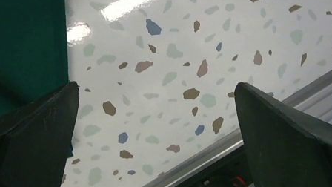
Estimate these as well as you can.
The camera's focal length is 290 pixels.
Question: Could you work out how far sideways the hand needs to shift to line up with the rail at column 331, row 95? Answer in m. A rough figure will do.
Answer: 0.25 m to the right

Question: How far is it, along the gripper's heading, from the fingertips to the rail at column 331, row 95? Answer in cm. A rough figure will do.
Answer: 14 cm

